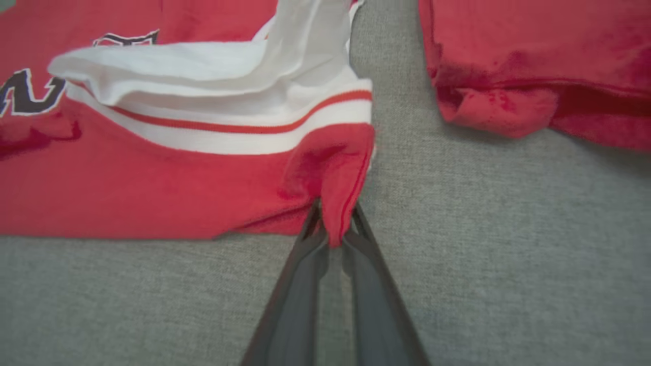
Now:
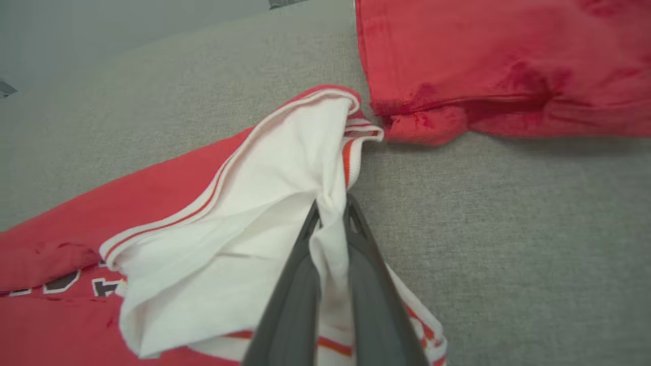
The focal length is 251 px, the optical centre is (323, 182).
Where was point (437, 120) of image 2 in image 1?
[522, 105]
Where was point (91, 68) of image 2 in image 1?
out of view
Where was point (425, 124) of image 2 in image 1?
[505, 107]
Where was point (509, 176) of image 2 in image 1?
[592, 193]
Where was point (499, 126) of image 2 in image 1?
[592, 128]
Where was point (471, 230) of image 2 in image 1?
[541, 256]
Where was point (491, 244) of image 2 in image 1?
[564, 278]
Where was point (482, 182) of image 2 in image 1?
[559, 195]
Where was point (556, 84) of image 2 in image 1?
out of view
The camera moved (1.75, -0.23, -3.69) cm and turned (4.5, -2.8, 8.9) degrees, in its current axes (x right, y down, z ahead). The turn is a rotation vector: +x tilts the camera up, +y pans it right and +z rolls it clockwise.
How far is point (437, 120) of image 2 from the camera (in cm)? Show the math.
Match in image 1: (522, 105)
Lens distortion: small
Corrected for the turn = (522, 105) rotated by (-4.5, 2.8, -8.9) degrees = (524, 93)
Disparity in x = 524 - 437 = 87 px
Pixels from centre = 524 - 323 = 201 px
Depth = (focal length * move right - pixels from centre * move ahead) / disparity = (251 * 1.75 - 201 * (-3.69)) / 87 = (439.25 - (-741.69)) / 87 = 1180.94 / 87 = 13.6 cm
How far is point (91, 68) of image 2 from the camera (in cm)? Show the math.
Match in image 1: out of view, so can't triangulate
Depth by eye ~ 32.1 cm
